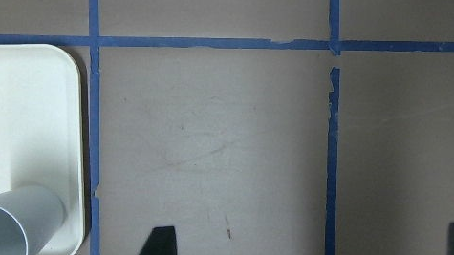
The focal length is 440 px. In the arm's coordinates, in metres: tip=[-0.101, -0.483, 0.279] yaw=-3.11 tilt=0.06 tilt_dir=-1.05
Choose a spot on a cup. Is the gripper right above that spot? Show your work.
Cup: at (6, 230)
Going straight down, the gripper lands at: (295, 115)
Gap right in the image ≈ -0.283 m
Gap up in the image ≈ -0.105 m
Image right, in the arm's axes = (cos(yaw), sin(yaw)) = (cos(-3.11), sin(-3.11)) = (-1.000, -0.032)
Image up, in the arm's axes = (-sin(yaw), cos(yaw)) = (0.032, -1.000)
Move = gap right × image right + gap up × image up = -0.283 × (-1.000, -0.032) + (-0.105) × (0.032, -1.000) = (0.280, 0.114) m
Target = tip + move = (-0.101, -0.483) + (0.280, 0.114) = (0.179, -0.369) m
Distance to move = √(0.280² + 0.114²) = 0.302 m
Lined up (within 0.02 m)? 0.302 ≥ 0.02, so no
